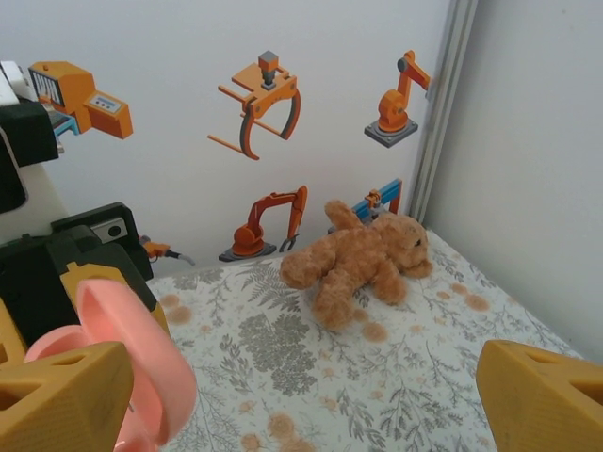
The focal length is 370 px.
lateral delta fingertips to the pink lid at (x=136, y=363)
My estimate is 4.6 cm to the left.

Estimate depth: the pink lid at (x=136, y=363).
The camera is 10.0 cm from the pink lid at (x=136, y=363).

